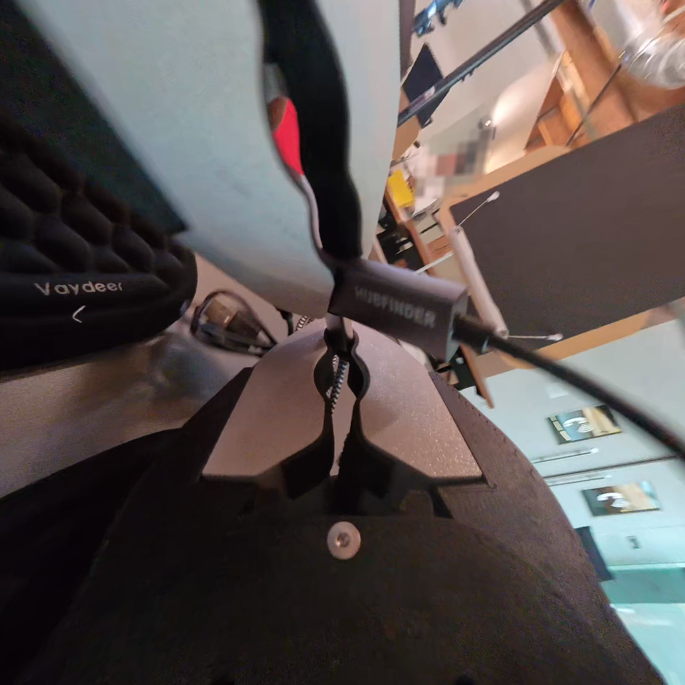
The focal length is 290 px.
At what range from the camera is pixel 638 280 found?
0.459 meters

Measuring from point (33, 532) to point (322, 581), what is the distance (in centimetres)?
7.9

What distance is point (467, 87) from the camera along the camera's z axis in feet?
13.108

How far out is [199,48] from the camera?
4.0cm

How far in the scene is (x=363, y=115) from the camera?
0.213 feet

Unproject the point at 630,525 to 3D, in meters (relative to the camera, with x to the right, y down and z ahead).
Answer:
(3.975, 2.531, 3.970)

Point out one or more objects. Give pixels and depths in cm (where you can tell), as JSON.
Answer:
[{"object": "hub", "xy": [400, 307], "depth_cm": 7.8}, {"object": "black-and-white braided usb-c cable", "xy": [339, 374]}, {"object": "loose usb-a plug", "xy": [226, 315], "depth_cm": 16.6}]

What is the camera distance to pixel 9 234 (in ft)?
0.282

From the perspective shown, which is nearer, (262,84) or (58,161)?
(262,84)

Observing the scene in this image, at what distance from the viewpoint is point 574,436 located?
409.8cm

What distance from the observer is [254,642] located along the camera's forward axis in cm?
3.9

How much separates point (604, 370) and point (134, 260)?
5.219 meters

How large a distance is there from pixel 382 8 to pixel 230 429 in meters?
0.098

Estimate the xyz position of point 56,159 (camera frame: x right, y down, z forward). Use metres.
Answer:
(-0.105, -0.067, 0.106)

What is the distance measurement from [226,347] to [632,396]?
17.673 feet

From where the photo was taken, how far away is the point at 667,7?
2388 millimetres

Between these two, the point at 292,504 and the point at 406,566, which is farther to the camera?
the point at 292,504

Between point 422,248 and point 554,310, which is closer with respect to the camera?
point 554,310
